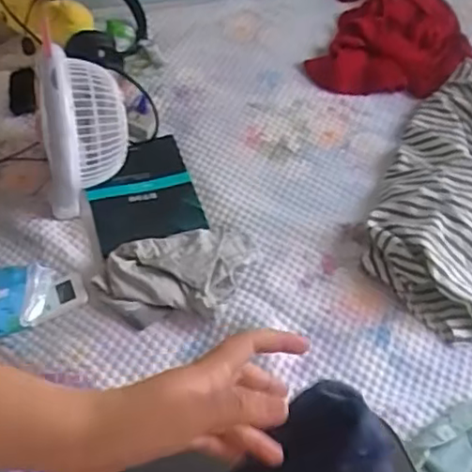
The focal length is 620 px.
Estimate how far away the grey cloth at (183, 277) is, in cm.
101.4
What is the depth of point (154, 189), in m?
1.137
